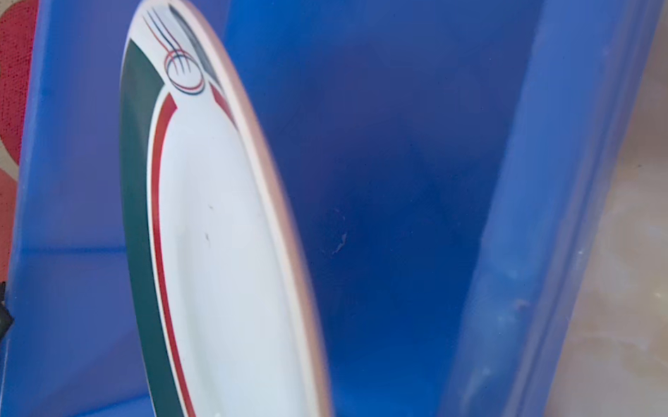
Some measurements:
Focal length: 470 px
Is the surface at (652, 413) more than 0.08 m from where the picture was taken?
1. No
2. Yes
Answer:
2
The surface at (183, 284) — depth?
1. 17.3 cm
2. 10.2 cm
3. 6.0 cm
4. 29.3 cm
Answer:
1
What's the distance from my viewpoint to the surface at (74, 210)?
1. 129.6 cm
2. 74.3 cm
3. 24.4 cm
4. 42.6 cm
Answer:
3
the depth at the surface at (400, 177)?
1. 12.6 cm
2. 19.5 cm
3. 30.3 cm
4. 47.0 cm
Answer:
2
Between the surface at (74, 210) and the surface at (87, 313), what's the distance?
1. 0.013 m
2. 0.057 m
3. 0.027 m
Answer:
2
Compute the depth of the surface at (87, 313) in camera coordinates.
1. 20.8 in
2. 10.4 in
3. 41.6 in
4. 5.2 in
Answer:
2
